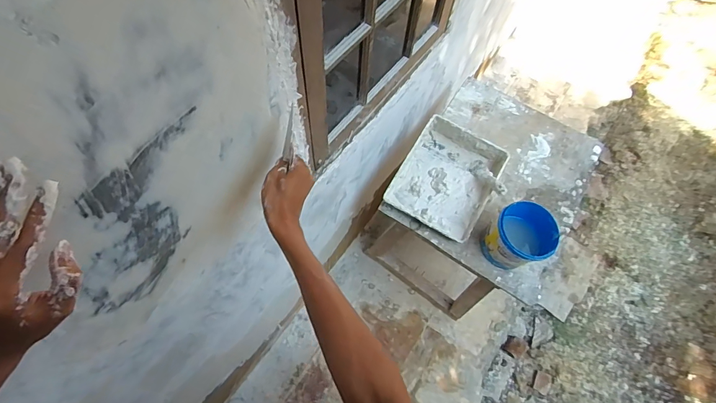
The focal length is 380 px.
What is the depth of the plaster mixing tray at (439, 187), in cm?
120.8
